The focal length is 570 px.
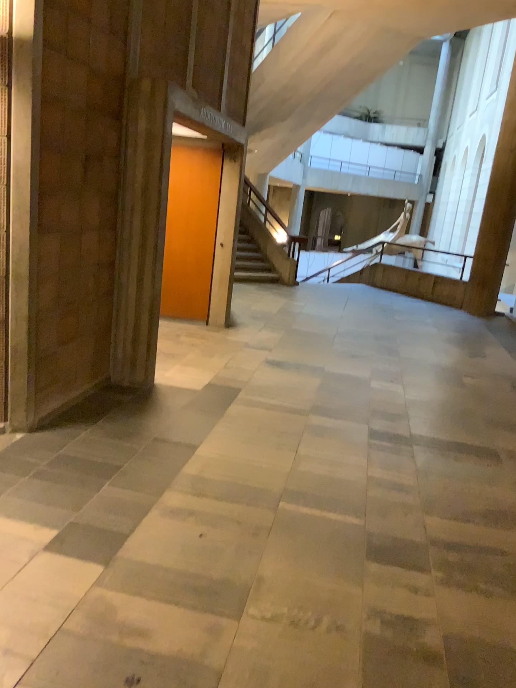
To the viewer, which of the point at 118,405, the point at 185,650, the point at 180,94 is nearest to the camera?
the point at 185,650

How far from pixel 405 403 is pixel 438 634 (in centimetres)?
277

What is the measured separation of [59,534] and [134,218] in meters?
2.41

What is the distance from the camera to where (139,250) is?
14.0 ft

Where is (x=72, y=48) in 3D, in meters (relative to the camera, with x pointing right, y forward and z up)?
(-1.08, 3.36, 1.69)

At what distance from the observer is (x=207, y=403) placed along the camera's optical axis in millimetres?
4328

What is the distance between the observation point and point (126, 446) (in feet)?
11.4

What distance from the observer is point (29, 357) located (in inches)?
133

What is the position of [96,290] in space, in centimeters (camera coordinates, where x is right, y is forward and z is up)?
(-118, 422, 34)

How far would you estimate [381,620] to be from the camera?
2242 millimetres

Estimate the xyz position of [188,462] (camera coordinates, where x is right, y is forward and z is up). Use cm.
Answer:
(-41, 337, -74)

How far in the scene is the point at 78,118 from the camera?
11.6 feet

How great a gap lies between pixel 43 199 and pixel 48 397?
49.9 inches

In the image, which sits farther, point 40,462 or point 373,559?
point 40,462

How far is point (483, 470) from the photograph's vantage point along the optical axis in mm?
3713

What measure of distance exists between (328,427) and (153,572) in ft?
6.73

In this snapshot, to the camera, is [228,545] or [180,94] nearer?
[228,545]

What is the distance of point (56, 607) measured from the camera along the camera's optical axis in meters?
2.10

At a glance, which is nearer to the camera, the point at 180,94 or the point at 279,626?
the point at 279,626

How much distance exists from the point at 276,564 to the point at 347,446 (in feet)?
4.83

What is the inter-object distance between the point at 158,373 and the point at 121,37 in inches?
101

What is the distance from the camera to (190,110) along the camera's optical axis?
4.59 m

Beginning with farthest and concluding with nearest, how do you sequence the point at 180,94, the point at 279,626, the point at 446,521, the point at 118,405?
the point at 180,94
the point at 118,405
the point at 446,521
the point at 279,626
